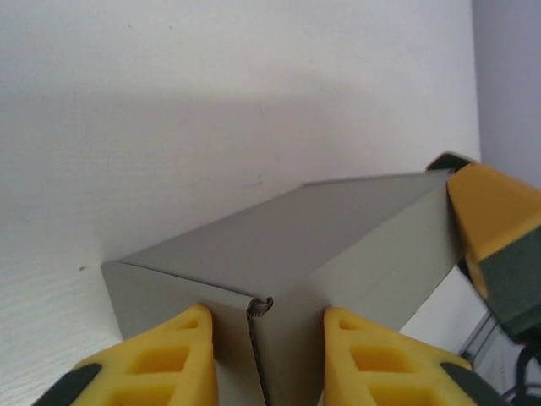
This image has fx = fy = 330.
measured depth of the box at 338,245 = 99 mm
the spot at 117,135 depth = 145 mm
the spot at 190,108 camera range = 170 mm
